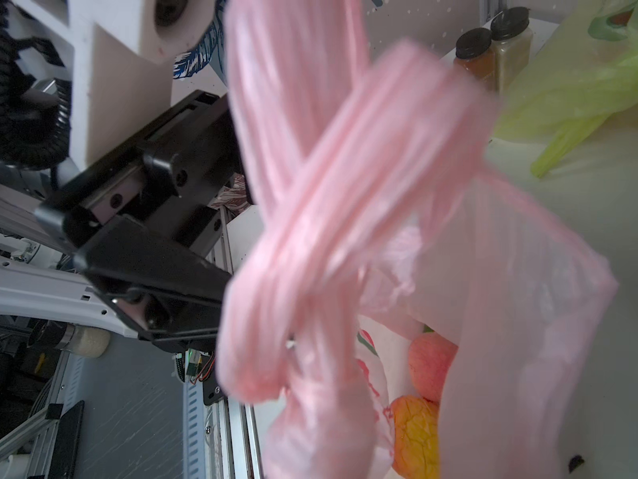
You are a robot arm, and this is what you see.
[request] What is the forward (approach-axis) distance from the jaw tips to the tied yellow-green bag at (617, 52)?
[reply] 20.6 centimetres
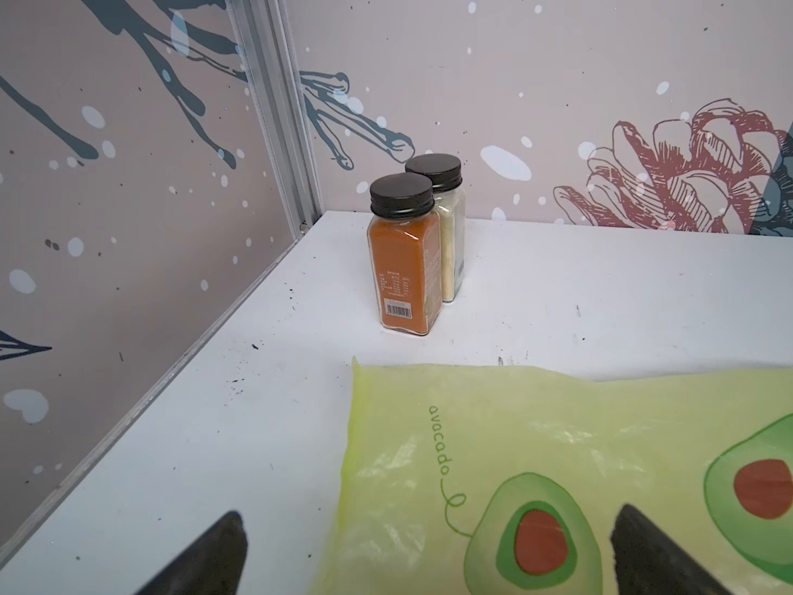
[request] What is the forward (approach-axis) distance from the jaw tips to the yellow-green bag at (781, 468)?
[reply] 8.0 centimetres
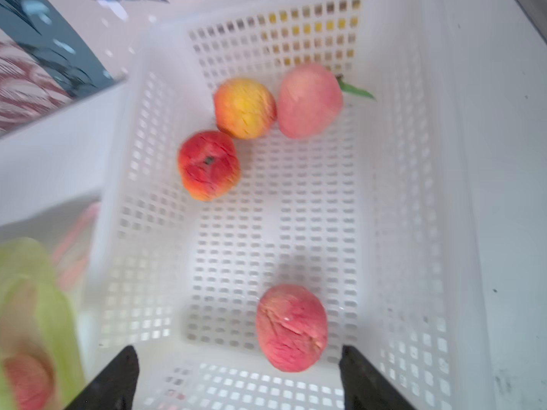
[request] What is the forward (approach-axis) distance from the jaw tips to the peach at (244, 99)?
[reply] 21.4 centimetres
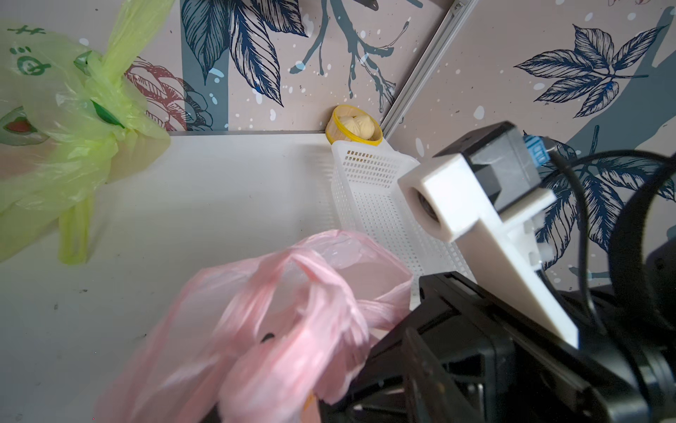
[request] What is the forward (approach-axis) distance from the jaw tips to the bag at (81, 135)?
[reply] 17.0 centimetres
